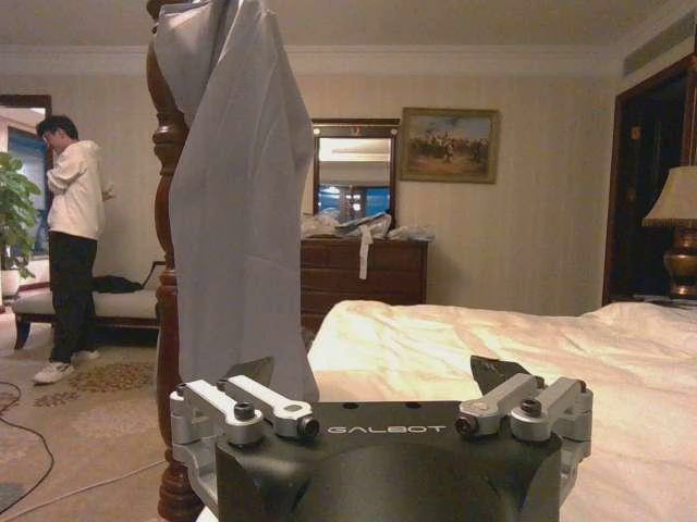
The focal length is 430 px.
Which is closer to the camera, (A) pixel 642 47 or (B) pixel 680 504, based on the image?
(B) pixel 680 504

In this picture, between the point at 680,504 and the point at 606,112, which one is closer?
the point at 680,504

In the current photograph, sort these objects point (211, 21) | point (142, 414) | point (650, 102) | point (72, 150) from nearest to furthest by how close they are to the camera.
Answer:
point (211, 21) → point (142, 414) → point (72, 150) → point (650, 102)

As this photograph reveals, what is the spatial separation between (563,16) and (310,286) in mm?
2749

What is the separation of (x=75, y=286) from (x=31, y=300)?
70.0 cm

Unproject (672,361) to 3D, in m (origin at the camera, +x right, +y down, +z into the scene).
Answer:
(0.808, 0.239, 1.067)

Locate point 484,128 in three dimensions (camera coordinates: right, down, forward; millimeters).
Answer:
(1152, -1192, 3689)

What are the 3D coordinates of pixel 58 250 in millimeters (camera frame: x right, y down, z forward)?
(-1840, -101, 2676)

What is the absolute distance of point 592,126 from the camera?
3653mm

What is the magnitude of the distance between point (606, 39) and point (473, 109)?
1.16m

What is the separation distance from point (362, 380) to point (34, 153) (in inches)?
184.11

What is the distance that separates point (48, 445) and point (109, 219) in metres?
2.58

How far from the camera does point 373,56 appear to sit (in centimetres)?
369.1

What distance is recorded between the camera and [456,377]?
893 millimetres

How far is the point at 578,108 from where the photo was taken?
3646 mm

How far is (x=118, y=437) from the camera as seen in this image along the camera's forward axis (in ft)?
6.29

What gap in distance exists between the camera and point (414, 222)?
148.87 inches

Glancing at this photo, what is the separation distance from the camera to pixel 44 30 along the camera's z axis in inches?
136.76

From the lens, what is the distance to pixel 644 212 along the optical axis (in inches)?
136.00

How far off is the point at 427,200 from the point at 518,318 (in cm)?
224.1

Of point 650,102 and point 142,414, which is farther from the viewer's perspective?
point 650,102

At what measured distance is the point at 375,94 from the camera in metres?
3.71

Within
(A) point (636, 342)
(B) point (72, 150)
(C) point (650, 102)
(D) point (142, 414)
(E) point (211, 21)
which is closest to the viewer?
(E) point (211, 21)
